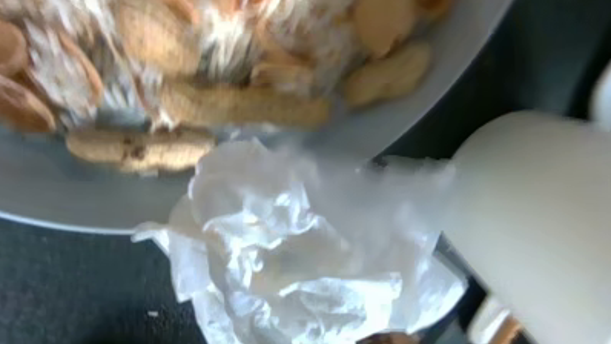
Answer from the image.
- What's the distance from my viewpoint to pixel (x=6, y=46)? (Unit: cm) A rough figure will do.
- 10 centimetres
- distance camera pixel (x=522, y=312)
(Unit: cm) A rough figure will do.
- 14 centimetres
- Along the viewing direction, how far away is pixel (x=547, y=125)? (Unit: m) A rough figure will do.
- 0.16 metres
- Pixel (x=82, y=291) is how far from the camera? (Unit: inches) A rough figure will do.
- 6 inches
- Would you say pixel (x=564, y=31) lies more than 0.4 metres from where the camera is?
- Nope
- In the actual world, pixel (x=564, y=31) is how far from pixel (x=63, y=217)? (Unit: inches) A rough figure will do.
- 7 inches
